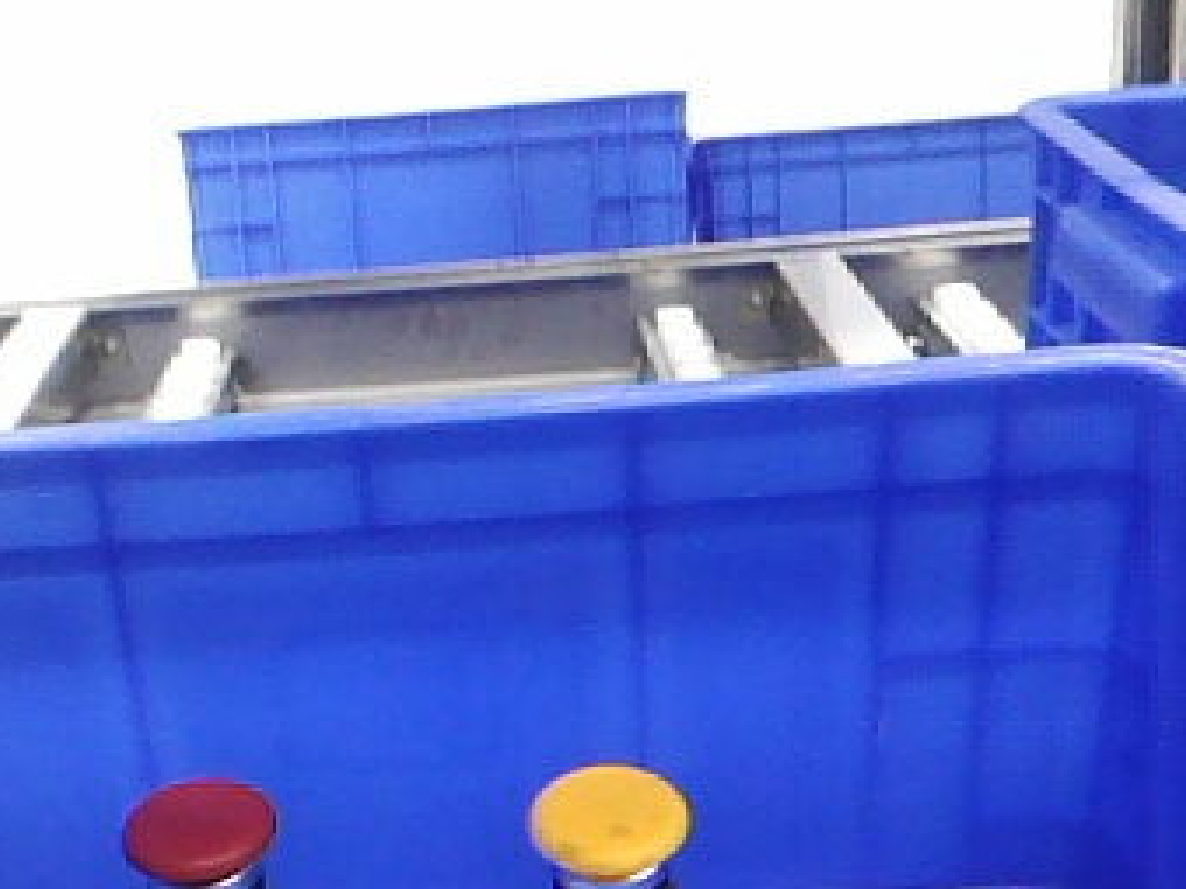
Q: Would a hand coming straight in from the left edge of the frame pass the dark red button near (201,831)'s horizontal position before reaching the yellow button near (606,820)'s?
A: yes
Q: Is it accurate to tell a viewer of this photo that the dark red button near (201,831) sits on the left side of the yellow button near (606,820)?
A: yes
